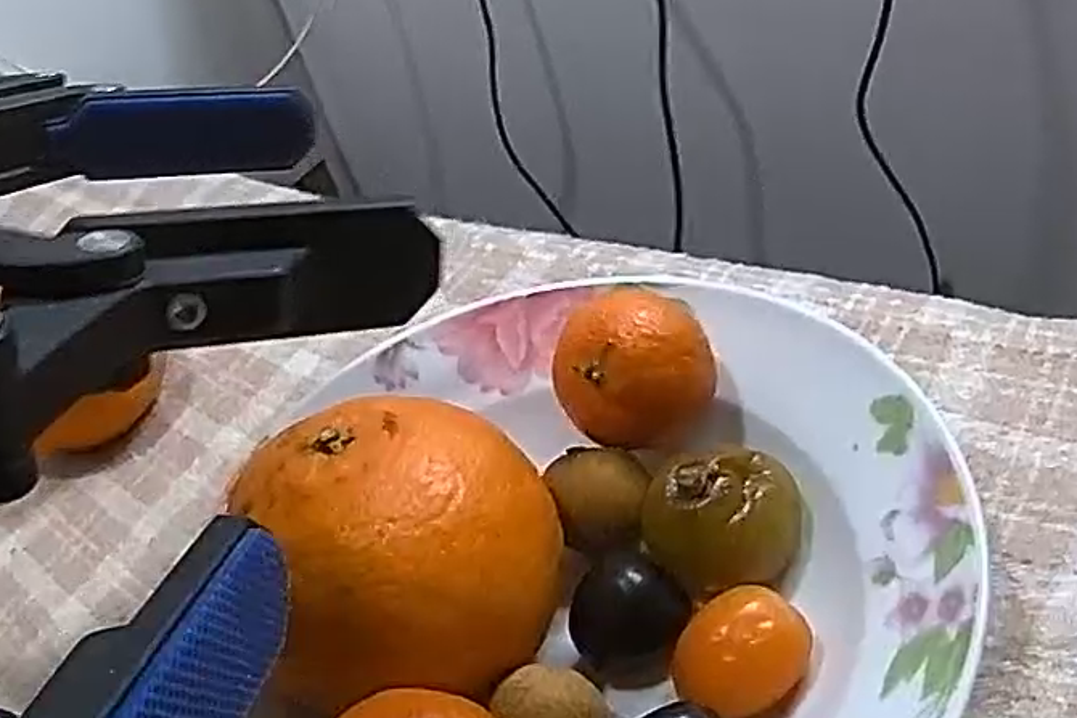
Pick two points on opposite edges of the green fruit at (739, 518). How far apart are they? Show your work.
Physical span ≈ 3.4 cm
Edge pixels: (643, 540), (803, 504)
Span in the image = √((803 − 643)² + (540 − 504)²) = 164 px
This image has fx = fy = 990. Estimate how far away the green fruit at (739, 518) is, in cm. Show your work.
Distance from the camera = focal length × physical span / span in the image = 990 × 3.4 / 164 = 20.5 cm
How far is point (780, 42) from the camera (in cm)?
46.7
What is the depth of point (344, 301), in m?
0.134
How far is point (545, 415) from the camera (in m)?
0.250
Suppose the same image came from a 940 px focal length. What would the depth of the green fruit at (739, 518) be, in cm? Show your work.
Distance from the camera = focal length × physical span / span in the image = 940 × 3.4 / 164 = 19.5 cm
